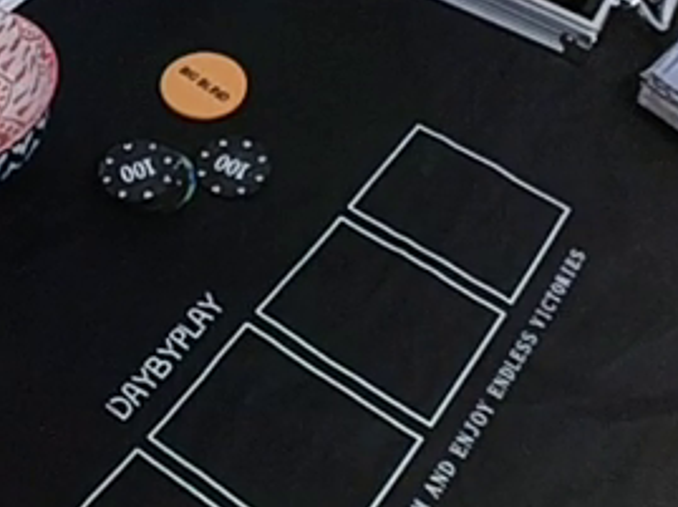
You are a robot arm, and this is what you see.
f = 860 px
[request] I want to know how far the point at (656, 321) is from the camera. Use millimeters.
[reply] 411 mm
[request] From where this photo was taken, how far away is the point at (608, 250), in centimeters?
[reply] 43.3 cm
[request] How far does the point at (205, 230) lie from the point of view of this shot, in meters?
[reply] 0.418 m
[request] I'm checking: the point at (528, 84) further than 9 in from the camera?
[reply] yes
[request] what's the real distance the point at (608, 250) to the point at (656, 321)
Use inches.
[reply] 1.8 in
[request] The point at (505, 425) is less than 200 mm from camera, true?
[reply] no
